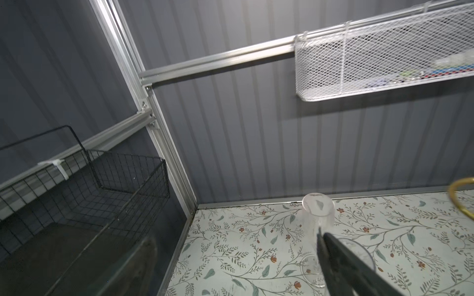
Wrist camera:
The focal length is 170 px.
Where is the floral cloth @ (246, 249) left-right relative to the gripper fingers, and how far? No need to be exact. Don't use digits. right three centimetres
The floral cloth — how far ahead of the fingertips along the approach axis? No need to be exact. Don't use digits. twenty-four centimetres
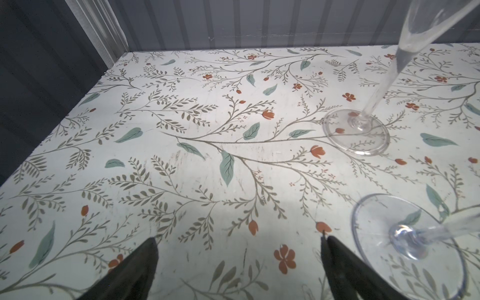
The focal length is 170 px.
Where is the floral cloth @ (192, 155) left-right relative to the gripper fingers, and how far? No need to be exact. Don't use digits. left five centimetres
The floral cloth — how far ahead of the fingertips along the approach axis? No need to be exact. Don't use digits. ten centimetres
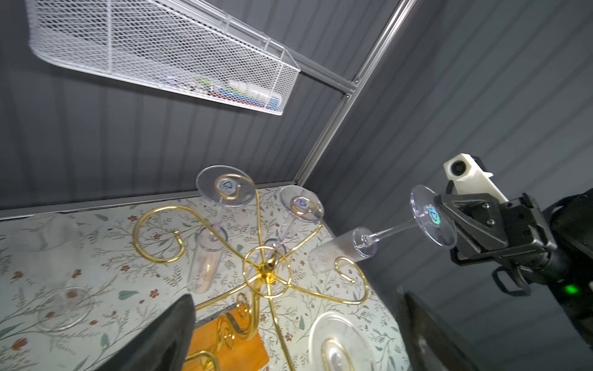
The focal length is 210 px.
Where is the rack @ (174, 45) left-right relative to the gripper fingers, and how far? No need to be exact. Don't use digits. left eighteen centimetres
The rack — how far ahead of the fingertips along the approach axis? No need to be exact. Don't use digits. thirty-two centimetres
